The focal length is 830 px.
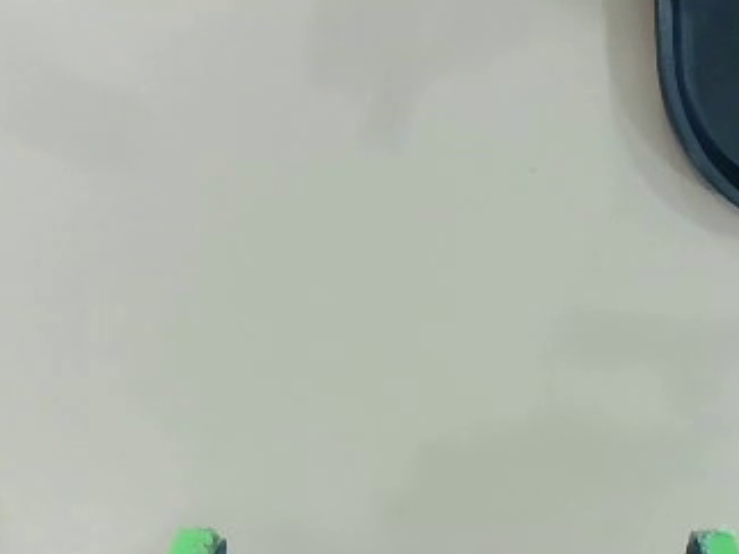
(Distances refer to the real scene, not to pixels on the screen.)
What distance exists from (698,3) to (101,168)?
0.678 ft

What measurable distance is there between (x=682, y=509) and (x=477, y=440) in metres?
0.090

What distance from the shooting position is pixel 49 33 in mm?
256

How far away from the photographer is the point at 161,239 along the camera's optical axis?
0.884 feet

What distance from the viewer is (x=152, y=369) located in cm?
27.7

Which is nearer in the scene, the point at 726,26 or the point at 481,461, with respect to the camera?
the point at 726,26

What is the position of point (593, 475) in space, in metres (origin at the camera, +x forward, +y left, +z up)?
(0.293, -0.083, -0.073)

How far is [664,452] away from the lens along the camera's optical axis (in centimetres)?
29.3

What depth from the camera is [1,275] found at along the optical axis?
0.881 feet

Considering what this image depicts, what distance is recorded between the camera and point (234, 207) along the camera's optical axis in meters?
0.269

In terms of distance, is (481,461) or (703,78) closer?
(703,78)

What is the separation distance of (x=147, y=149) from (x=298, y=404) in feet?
0.327

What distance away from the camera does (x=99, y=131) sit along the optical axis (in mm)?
262

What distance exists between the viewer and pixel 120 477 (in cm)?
28.3

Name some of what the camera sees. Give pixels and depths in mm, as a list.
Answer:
- counter (296,250): 273 mm

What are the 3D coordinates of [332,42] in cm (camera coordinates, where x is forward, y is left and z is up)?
(26.2, 1.3, 7.6)

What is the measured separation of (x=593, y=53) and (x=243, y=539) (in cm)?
21.1
